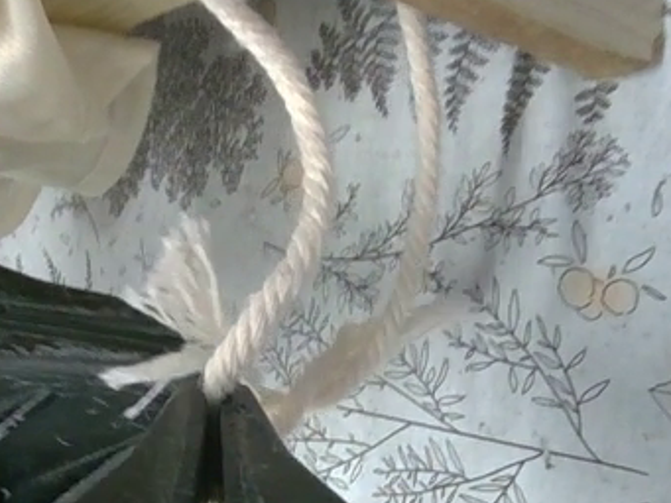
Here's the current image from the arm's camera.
The real-world distance between the spot at (461, 403) and the spot at (496, 211) is approximately 2.0 inches.
Looking at the spot at (158, 458) and the spot at (496, 211), the camera sits closer to the spot at (158, 458).
The image puts the spot at (461, 403) at a depth of 8.8 inches.
The spot at (502, 466) sits 8.4 inches from the camera.
Along the camera's viewing axis, the spot at (97, 240) is 14.2 inches out.
The distance between the lens and the spot at (496, 433) is 8.5 inches.
The segment joining the spot at (502, 466) and the spot at (97, 240) has a length of 8.5 inches.
Measured from the camera, the spot at (579, 197) is 8.1 inches away.
